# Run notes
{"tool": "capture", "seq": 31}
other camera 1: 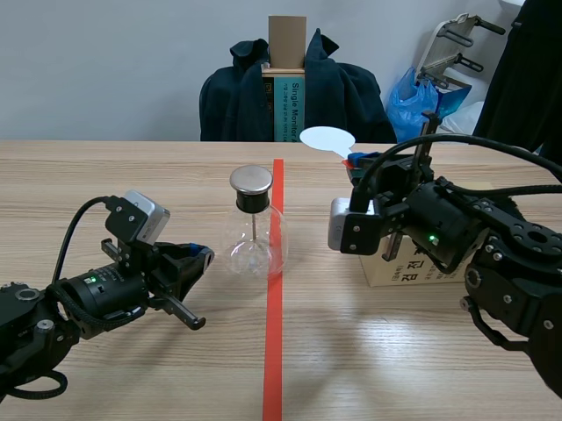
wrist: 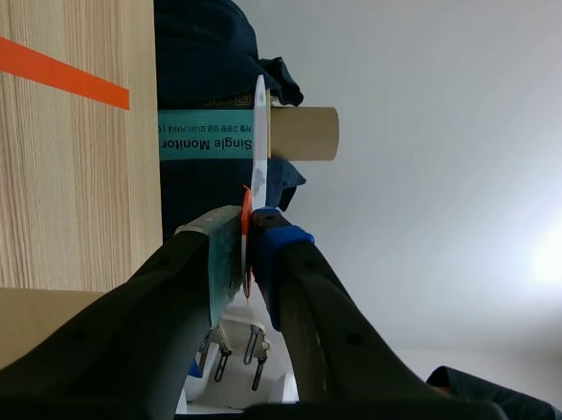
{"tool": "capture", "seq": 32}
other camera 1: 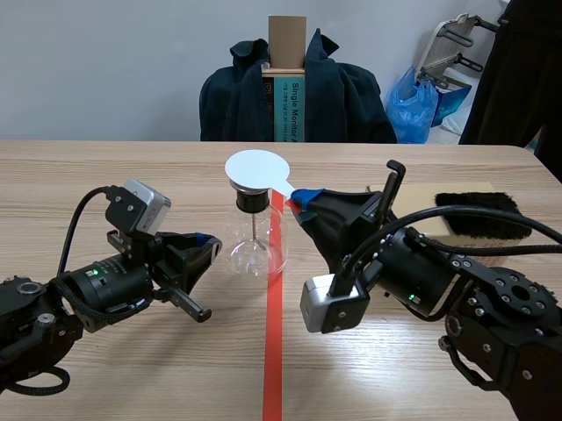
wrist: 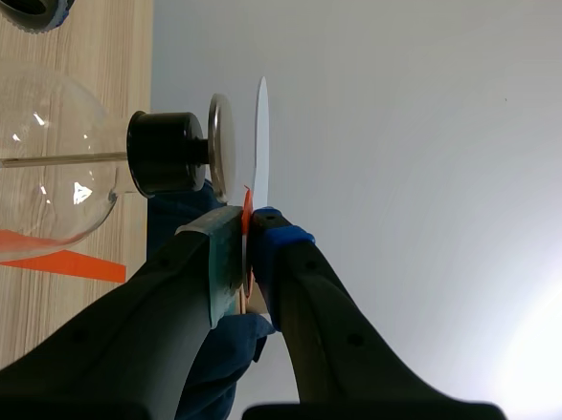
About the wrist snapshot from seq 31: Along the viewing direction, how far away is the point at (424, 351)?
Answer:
217.6 cm
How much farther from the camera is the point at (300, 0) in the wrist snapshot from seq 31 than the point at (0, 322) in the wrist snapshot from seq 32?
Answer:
53.2 cm
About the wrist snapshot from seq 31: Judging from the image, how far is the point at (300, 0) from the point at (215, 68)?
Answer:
41.4 cm
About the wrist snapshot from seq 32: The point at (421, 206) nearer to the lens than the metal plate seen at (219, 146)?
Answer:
No
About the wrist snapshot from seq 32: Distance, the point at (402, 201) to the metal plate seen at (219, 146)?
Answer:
84.6 cm
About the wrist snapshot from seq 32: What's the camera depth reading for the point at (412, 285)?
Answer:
106.3 cm
